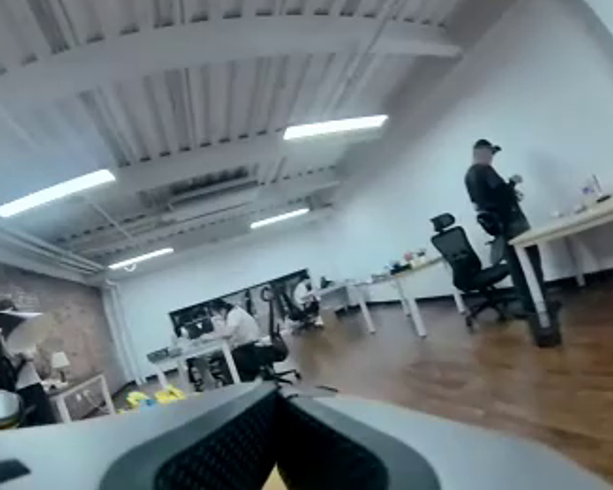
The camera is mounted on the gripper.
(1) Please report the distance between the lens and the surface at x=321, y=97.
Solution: ~3.11 m.
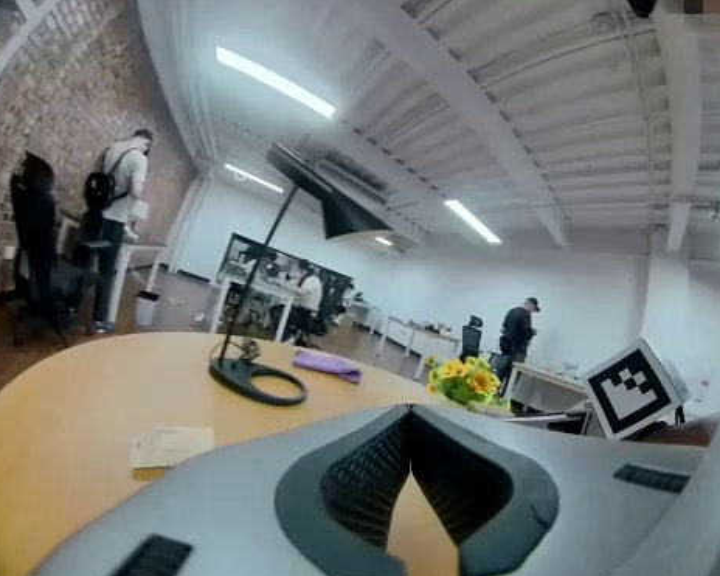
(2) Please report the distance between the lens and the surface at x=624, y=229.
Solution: ~1.91 m.
